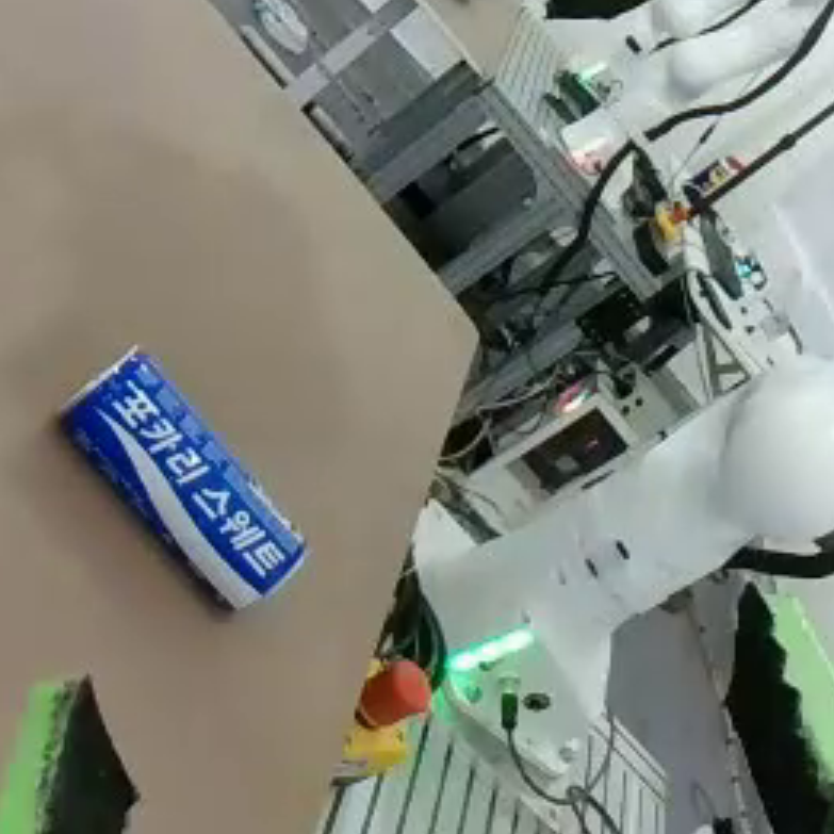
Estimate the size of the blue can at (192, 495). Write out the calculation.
True span ~ 12.8 cm
Edge pixels: (97, 381), (271, 589)
Span in pixels = sqrt((271 - 97)**2 + (589 - 381)**2) = 271 px
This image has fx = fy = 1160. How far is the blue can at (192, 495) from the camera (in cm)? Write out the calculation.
Distance = focal length * true span / span in pixels = 1160 * 12.8 / 271 = 54.8 cm
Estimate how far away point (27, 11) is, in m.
0.730
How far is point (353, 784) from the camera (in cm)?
78.9
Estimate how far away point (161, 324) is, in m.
0.662
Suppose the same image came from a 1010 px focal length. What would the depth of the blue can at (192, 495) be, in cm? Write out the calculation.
Distance = focal length * true span / span in pixels = 1010 * 12.8 / 271 = 47.7 cm
